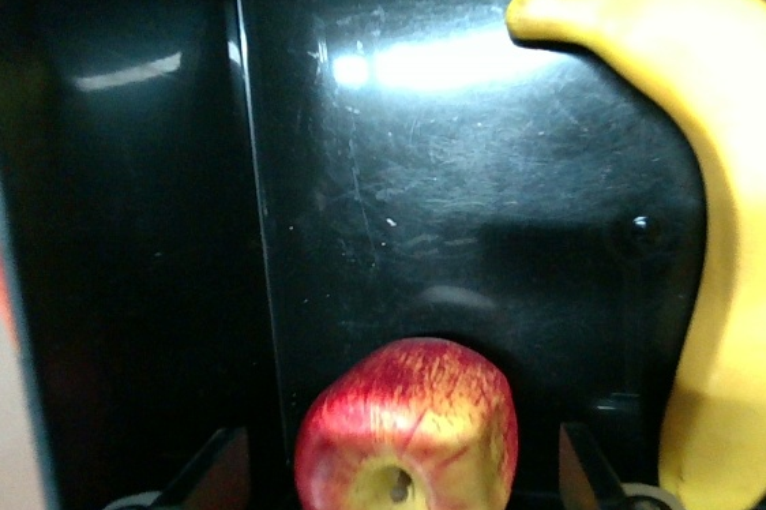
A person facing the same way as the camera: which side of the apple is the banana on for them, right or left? Right.
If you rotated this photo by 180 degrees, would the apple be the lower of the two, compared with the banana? No.
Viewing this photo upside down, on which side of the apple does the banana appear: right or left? Left.
